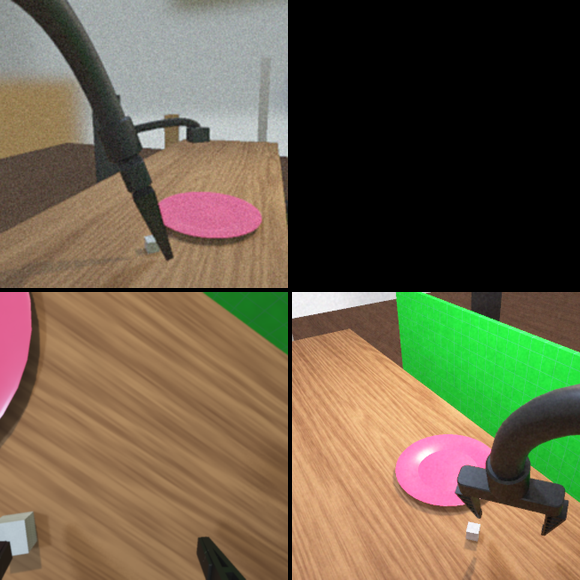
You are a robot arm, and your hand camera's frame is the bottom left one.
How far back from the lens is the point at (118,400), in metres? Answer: 0.215 m
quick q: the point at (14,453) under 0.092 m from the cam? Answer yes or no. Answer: no
